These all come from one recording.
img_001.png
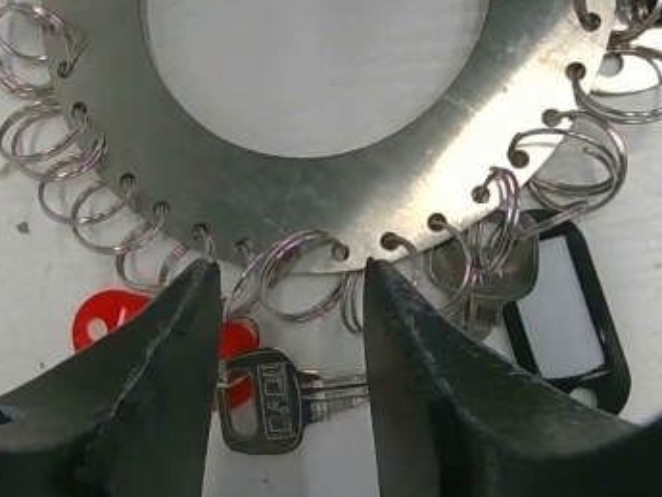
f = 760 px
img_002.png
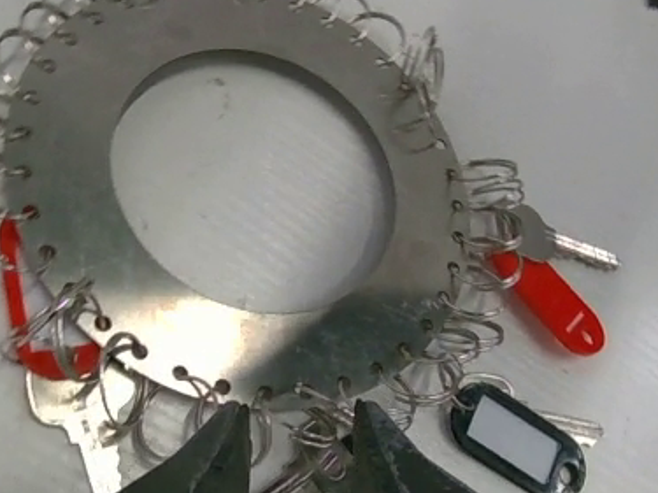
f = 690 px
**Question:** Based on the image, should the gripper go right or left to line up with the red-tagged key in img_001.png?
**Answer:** left

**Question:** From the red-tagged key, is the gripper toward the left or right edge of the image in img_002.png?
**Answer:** left

